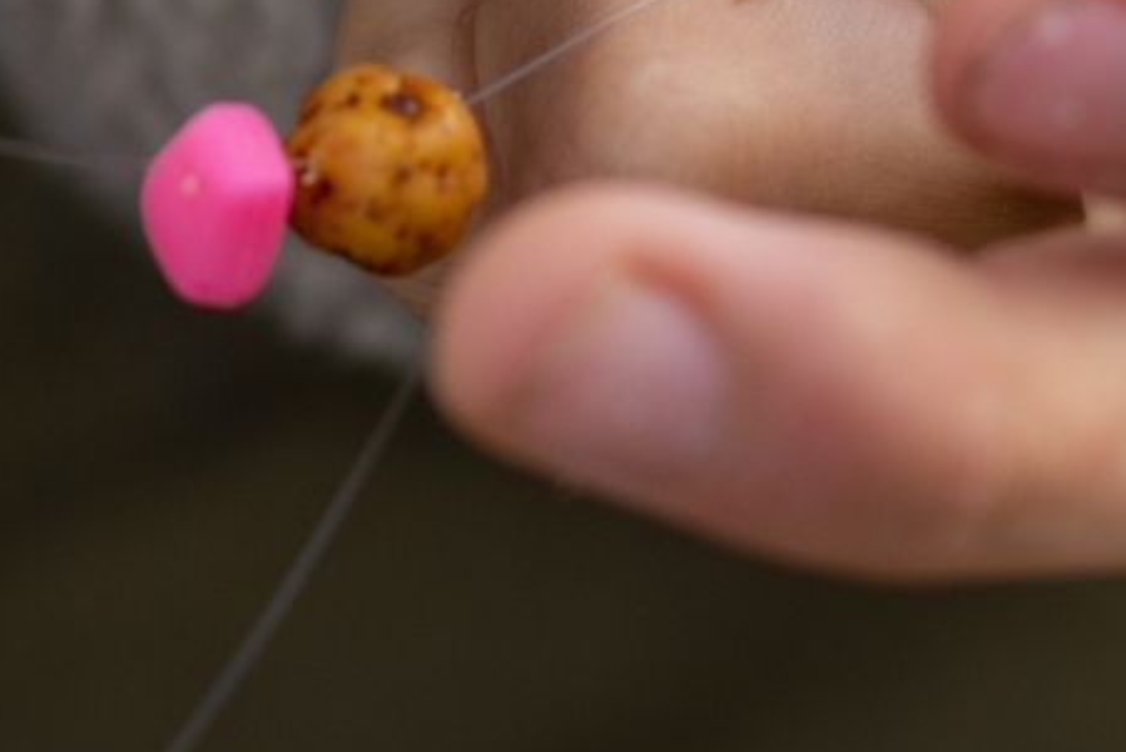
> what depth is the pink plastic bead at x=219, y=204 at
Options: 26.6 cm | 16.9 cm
16.9 cm
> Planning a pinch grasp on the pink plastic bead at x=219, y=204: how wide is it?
0.7 cm
